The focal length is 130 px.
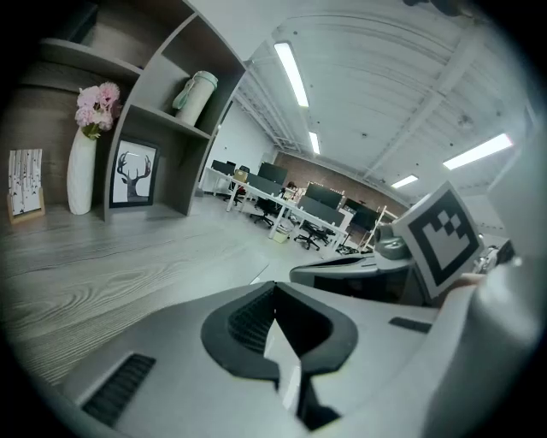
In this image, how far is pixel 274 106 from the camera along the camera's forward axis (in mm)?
2491

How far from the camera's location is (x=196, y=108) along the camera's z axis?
0.286 metres

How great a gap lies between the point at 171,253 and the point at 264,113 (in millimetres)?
4213

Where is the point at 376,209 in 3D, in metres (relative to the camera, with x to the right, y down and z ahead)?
(3.696, -0.343, 3.830)

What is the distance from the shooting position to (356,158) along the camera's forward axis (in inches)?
131.85

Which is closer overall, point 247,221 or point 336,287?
point 336,287

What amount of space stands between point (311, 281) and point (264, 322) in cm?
6.4

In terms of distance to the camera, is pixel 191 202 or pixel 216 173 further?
pixel 216 173

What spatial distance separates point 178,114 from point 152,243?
1.210 ft

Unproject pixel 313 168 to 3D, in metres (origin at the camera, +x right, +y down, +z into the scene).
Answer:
(1.567, -1.892, 4.585)

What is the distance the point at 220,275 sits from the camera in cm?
24.4

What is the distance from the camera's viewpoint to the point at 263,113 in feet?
10.179

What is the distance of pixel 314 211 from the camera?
2.143 metres

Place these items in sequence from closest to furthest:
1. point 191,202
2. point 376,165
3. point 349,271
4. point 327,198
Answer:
point 349,271
point 191,202
point 327,198
point 376,165

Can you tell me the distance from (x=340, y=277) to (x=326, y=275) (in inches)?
0.55

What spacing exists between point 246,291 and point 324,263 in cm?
12.5

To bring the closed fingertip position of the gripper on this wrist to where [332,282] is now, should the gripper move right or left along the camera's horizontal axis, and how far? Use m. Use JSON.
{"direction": "right", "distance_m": 0.048}

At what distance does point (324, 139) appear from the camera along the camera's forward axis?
331.5cm

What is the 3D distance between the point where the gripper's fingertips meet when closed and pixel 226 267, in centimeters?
20.5

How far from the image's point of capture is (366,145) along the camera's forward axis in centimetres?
251.9

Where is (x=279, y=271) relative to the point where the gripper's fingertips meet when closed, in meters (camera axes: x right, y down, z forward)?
(0.085, 0.623, 1.472)

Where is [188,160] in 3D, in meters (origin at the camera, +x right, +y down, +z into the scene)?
(-0.291, -0.205, 0.384)

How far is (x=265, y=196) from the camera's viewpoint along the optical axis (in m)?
2.445

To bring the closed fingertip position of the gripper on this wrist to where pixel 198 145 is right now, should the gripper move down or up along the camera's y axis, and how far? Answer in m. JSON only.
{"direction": "up", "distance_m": 0.298}

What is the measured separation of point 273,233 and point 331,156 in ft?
12.133

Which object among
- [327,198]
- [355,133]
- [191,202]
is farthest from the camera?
[355,133]

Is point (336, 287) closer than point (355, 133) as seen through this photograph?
Yes
